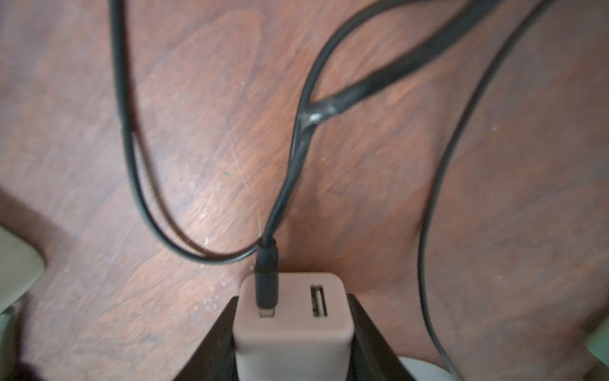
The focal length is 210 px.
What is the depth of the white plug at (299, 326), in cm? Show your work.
Physical size ≈ 4.1 cm
Edges: (232, 326), (353, 326)
Size in pixels = 353 - 232 = 121 px
Depth = focal length · physical size / size in pixels = 210 · 4.1 / 121 = 7.1 cm
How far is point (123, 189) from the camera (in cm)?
7.7
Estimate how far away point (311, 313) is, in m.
0.08
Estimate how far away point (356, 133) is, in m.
0.07
